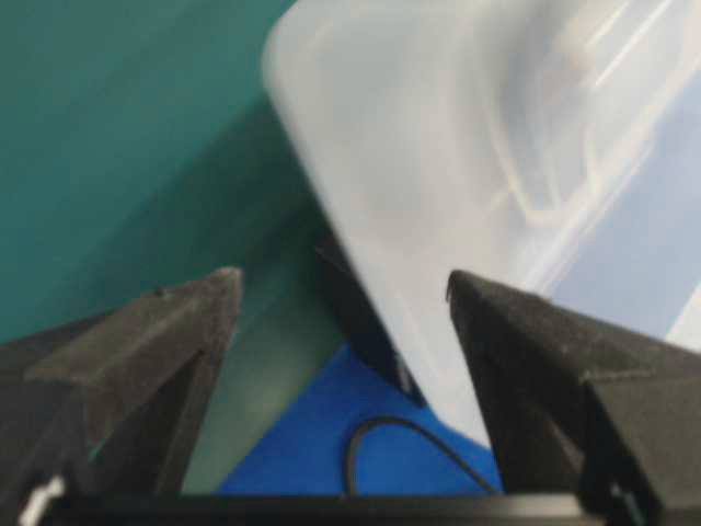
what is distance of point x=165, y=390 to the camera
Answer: ~5.4 inches
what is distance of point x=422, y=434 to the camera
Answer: ~12.9 inches
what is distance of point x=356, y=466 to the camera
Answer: ~12.9 inches
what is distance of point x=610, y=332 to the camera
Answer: ~4.5 inches
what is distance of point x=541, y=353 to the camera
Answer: ~4.2 inches
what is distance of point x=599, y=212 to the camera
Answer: ~14.6 inches
